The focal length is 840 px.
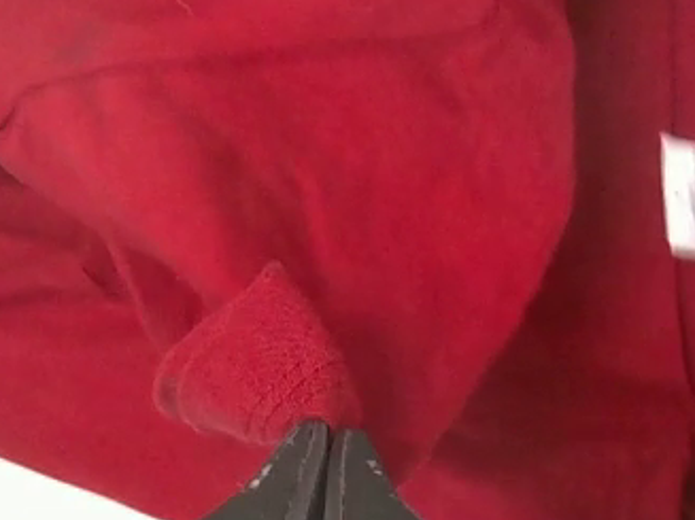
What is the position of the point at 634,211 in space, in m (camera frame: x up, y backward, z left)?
(0.012, -0.208, -0.071)

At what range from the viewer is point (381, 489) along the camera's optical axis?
108 mm

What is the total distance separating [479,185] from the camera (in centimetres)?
21.6

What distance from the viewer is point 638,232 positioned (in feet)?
0.681

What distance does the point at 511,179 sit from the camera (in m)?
0.212

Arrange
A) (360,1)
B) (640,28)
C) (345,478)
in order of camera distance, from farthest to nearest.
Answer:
(360,1) > (640,28) > (345,478)

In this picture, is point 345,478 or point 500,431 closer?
point 345,478

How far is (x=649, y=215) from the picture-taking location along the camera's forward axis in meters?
0.206

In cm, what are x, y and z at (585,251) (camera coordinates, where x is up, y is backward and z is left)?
(0.2, -21.3, -6.1)

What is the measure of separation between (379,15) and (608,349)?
0.109 metres

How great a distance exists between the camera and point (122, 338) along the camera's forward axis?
310 millimetres

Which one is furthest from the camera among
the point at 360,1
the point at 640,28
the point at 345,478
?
the point at 360,1

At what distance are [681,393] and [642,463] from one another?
0.021 m

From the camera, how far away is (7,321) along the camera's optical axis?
13.64 inches

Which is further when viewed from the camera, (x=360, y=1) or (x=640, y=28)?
(x=360, y=1)

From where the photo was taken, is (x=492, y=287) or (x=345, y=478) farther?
(x=492, y=287)

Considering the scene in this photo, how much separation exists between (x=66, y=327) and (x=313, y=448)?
22.7cm

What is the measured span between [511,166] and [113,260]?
161 millimetres

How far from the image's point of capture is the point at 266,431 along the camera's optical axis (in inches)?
5.98

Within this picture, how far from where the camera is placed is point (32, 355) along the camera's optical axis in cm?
33.9

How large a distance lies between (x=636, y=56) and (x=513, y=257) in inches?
2.26

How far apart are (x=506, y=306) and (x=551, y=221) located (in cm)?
2.4

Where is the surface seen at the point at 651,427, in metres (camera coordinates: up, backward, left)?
(-0.043, -0.208, -0.078)
